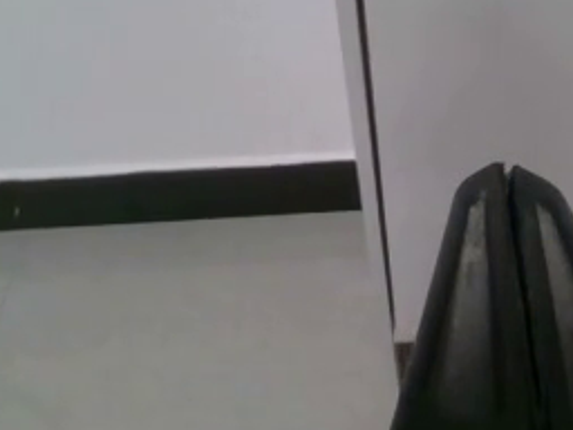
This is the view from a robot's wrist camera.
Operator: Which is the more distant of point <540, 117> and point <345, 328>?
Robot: point <345, 328>
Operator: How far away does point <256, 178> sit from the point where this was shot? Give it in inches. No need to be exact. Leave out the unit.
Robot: 33
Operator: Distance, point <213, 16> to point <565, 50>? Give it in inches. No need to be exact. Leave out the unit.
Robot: 16
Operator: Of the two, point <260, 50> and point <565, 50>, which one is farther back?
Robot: point <260, 50>
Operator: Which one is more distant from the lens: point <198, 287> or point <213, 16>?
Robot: point <198, 287>
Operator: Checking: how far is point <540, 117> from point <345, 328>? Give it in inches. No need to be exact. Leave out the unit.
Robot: 16
